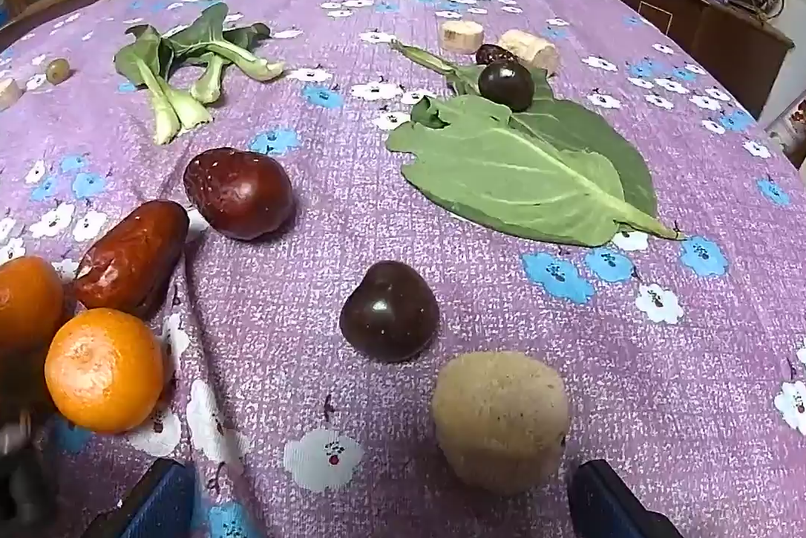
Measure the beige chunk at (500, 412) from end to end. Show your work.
Physical span ≈ 3.5 cm
Edge pixels: (500, 351), (500, 494)
Span in pixels = 494 − 351 = 143 px
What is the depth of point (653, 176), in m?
0.187
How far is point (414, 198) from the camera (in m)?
0.172
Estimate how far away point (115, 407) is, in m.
0.102
